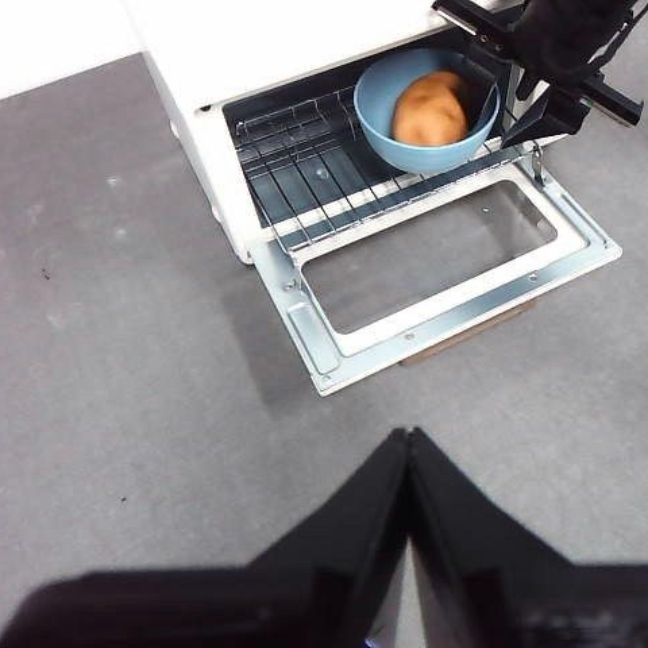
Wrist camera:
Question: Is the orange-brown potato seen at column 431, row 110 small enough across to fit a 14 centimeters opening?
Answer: Yep.

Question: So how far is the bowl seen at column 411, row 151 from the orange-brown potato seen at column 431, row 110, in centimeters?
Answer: Around 4.1 centimeters.

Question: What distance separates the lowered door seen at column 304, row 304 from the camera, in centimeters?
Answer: The camera is 50.9 centimeters from the lowered door seen at column 304, row 304.

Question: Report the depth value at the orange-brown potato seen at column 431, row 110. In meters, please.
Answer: It's about 0.506 meters away.

